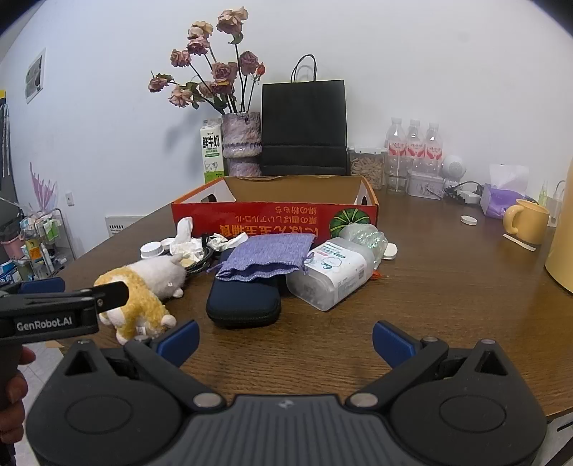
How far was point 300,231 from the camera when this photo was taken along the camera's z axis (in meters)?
0.390

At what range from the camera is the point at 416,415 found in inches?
1.82

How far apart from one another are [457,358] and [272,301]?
0.635ft

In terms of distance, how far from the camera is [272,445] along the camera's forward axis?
0.136 ft

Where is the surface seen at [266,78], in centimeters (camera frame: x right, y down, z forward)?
(-7.0, -60.9, 74.9)

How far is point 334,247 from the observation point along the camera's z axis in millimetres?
302

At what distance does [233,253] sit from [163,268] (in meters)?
0.086

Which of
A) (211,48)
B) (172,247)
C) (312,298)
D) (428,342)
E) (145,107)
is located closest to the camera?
(428,342)

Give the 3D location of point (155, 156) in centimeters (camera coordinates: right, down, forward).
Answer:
(-56.7, -44.3, 98.7)

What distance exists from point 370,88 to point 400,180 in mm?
322

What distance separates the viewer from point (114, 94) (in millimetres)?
881

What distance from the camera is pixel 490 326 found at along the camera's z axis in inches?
8.79

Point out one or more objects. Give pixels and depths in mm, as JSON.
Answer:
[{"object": "dark case", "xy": [243, 300], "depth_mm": 250}]

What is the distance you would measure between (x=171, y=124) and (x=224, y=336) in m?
0.993

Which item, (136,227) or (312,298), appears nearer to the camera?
(312,298)

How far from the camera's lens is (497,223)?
50.2cm

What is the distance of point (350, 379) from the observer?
19.4 centimetres

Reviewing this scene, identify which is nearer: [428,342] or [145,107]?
[428,342]
